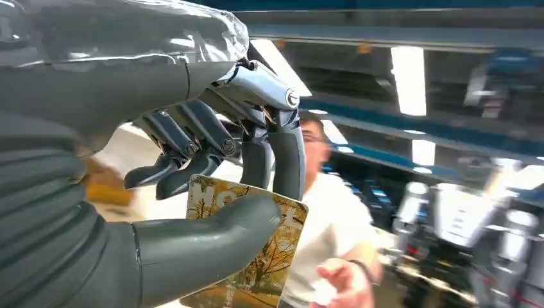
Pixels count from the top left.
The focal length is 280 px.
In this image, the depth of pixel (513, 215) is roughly 170.1 cm.
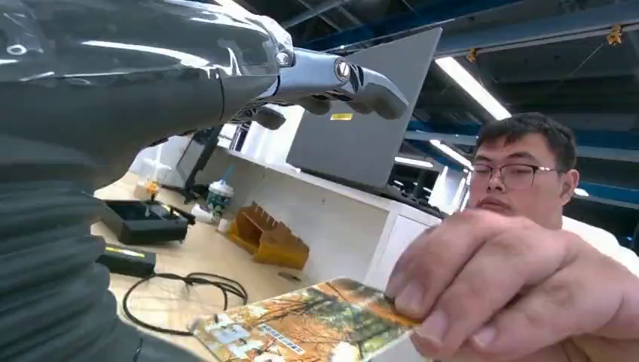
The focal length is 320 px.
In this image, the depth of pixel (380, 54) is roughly 56.7 cm.
